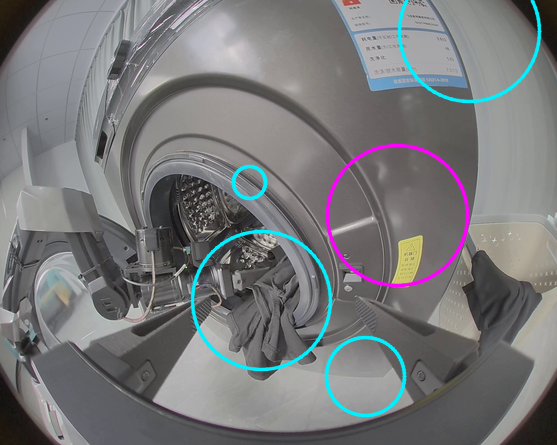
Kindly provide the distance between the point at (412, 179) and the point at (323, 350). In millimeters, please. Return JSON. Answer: {"estimate_mm": 309}
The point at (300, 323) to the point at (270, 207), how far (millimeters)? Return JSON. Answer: {"estimate_mm": 187}
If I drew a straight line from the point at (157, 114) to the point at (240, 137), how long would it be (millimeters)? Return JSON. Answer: {"estimate_mm": 114}
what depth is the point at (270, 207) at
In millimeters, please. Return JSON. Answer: {"estimate_mm": 126}
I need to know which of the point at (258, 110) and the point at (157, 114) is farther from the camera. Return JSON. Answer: {"estimate": "point at (157, 114)"}
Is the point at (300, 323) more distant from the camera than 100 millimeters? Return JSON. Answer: {"estimate": true}
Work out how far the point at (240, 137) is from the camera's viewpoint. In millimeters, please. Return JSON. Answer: {"estimate_mm": 109}
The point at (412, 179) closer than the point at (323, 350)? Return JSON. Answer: {"estimate": true}
